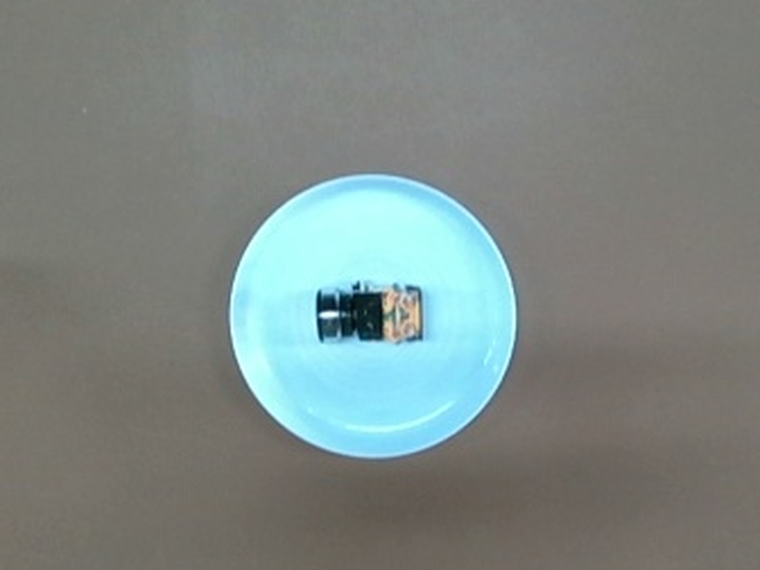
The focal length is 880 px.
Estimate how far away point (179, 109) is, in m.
0.556
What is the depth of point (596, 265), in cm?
58.0
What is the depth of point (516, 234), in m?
0.575
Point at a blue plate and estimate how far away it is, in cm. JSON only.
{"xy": [363, 399], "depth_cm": 59.0}
